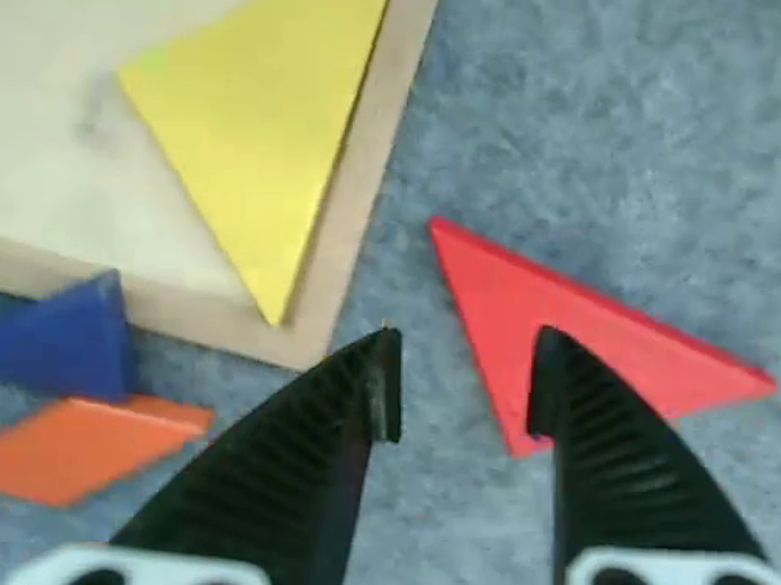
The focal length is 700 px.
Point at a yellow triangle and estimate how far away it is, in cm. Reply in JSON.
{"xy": [247, 98], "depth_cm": 14.9}
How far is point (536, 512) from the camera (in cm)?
19.5
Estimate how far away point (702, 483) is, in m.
0.089
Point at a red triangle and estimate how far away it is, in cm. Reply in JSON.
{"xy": [510, 295], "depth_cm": 16.5}
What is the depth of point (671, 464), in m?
0.092
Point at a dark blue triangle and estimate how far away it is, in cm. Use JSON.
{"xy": [67, 343], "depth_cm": 16.2}
